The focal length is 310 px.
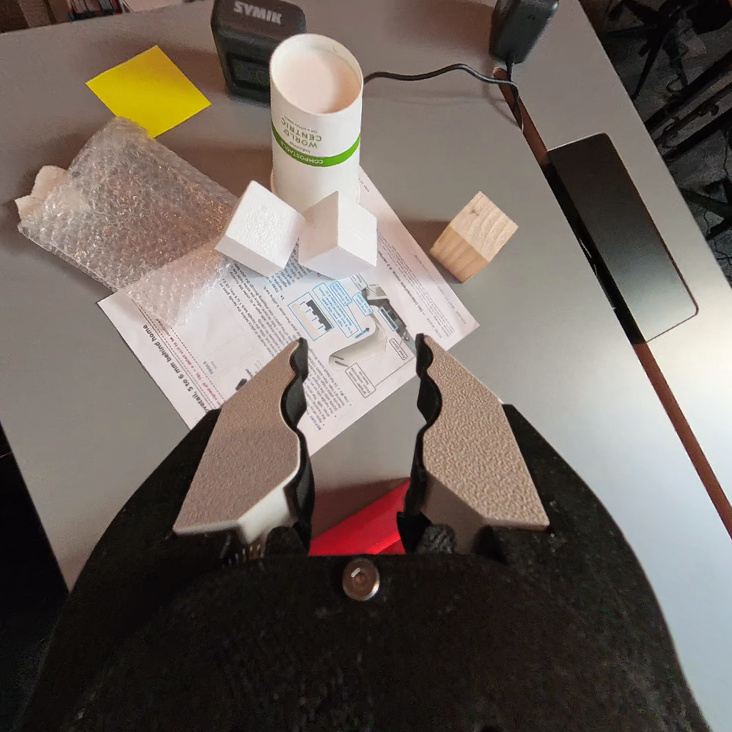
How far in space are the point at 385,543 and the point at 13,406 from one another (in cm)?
31.6

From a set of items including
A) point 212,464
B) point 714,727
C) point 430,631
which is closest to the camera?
point 430,631

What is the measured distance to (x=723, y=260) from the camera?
1756 millimetres

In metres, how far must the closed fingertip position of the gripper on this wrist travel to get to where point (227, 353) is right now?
0.18

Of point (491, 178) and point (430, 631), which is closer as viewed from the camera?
point (430, 631)

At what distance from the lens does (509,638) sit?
1.72 inches

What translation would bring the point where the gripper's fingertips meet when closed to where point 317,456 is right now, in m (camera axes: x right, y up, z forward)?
(-0.042, -0.096, 0.127)

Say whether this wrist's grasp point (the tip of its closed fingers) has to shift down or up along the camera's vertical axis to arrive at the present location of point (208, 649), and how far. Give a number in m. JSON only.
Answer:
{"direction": "down", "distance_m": 0.053}

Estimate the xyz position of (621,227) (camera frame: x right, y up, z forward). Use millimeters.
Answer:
(310, 168, 373)

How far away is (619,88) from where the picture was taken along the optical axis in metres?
0.40

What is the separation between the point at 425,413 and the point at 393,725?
0.08 metres

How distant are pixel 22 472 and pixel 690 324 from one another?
2.254 feet

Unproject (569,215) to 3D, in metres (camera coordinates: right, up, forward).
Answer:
(0.248, 0.183, 0.374)

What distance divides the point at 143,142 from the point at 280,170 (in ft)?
0.40

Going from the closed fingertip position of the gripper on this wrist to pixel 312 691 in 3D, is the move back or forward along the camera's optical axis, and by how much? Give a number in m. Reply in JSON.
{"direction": "back", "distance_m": 0.114}

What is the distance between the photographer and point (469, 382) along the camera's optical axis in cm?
10.2

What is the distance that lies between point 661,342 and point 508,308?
0.651ft

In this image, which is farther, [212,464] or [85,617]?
[212,464]

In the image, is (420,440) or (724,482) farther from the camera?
(724,482)

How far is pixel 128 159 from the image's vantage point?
0.26m

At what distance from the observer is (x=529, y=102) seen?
0.37m

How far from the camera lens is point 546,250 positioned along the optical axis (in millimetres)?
350

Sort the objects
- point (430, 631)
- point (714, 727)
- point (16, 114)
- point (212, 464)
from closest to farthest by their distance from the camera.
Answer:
point (430, 631)
point (212, 464)
point (16, 114)
point (714, 727)

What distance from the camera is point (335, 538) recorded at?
0.865ft

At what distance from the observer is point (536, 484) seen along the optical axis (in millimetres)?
70

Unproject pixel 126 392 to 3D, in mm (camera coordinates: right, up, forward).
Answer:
(-202, -22, 259)

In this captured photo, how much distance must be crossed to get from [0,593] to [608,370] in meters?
0.67
